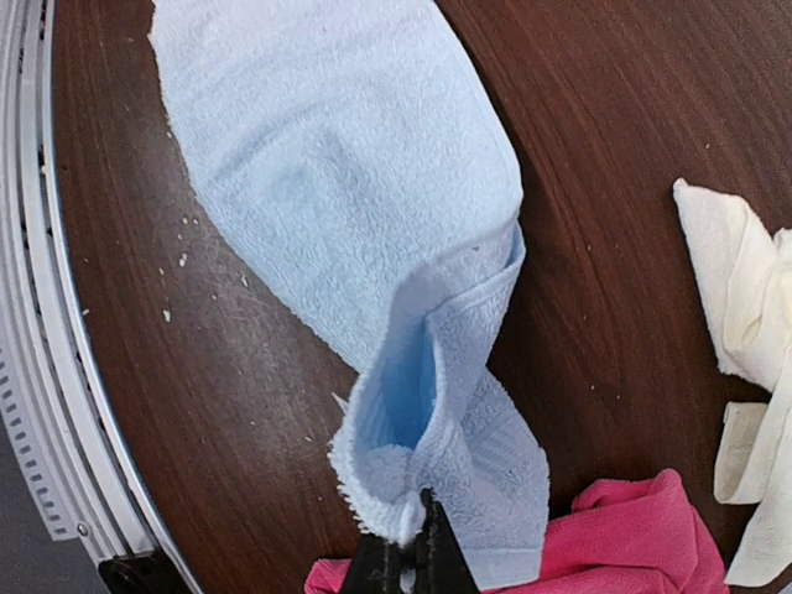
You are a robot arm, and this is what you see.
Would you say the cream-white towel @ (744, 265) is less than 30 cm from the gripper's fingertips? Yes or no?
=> yes
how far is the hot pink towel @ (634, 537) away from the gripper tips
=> 15.6 cm
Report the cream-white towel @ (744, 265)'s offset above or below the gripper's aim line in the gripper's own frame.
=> up: 3.0 cm
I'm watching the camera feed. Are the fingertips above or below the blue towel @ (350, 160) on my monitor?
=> below
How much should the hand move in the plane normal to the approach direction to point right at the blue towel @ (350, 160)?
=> left: 2.9 cm; up: 6.7 cm
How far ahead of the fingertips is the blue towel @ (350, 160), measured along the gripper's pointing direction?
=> 15.6 cm
